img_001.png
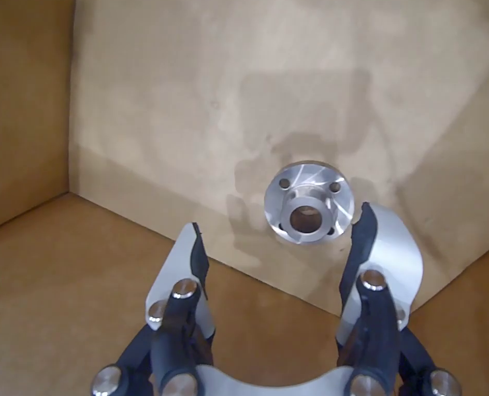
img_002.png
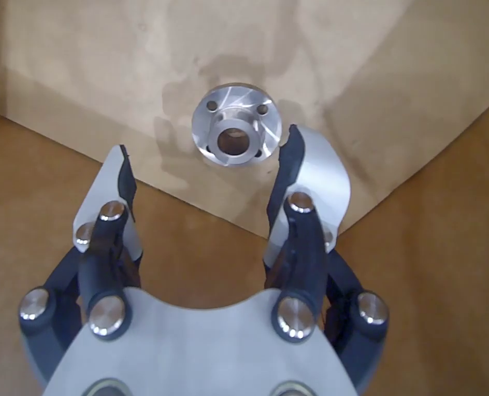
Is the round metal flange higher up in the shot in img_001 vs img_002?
no

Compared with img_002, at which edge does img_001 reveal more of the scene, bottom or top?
top

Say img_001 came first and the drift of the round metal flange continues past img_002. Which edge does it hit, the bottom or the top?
the top

